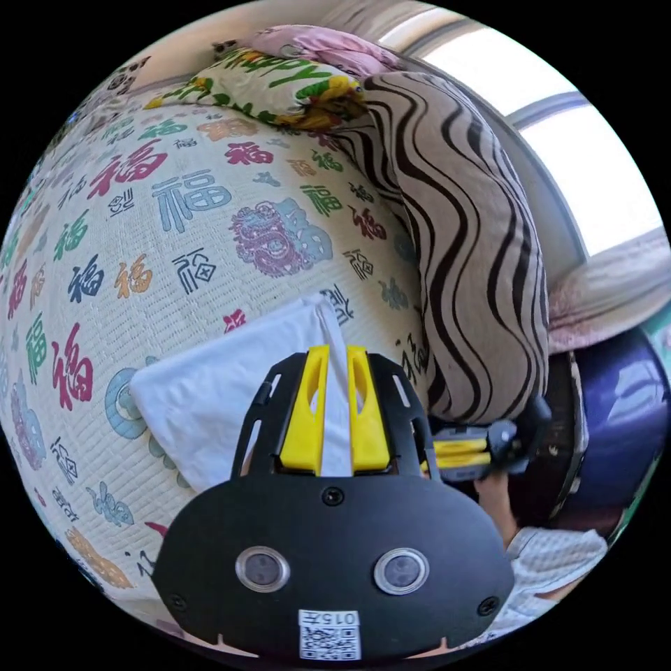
1. Which is closest to the camera between pixel (x=342, y=405) and pixel (x=354, y=265)?
Pixel (x=342, y=405)
2. Which is closest to the camera between pixel (x=402, y=170) and pixel (x=233, y=381)?
Pixel (x=233, y=381)
3. Which is closest to the camera between pixel (x=337, y=227) and pixel (x=319, y=295)?
Pixel (x=319, y=295)
4. How far away does pixel (x=268, y=439) sit from the point where this was shot in centimetres?
6.6 cm
5. Between pixel (x=342, y=405) and pixel (x=319, y=295), what's the distance in centimetres?
19.5 cm
6. In three-dimensional space, how far apart are pixel (x=337, y=227) and pixel (x=233, y=381) in centimetres?
39.6 cm
